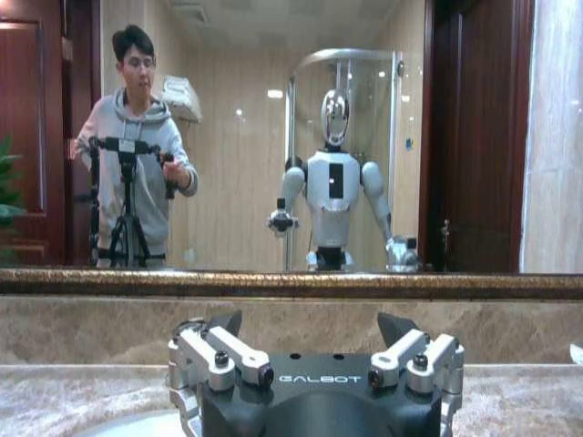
The spot at pixel (403, 51) vs the spot at pixel (22, 358): how much deeper into the scene is the first? Round it. Spell it out. -> thirty-one inches
The spot at pixel (155, 252) vs the spot at pixel (470, 384): how much deeper into the scene is the first? Round it. Spell it out. -> seventeen inches
The spot at pixel (178, 19) vs the spot at pixel (12, 248): how much deeper into the scene is the first? Round it. Spell it out. -> sixteen inches
how far is it the spot at pixel (155, 252) to the spot at pixel (12, 248)
Round it. Spell it out. -> twenty inches
Could you estimate how far the spot at pixel (43, 253) is from the camera? Round it. Spell it out. -> thirty-six inches
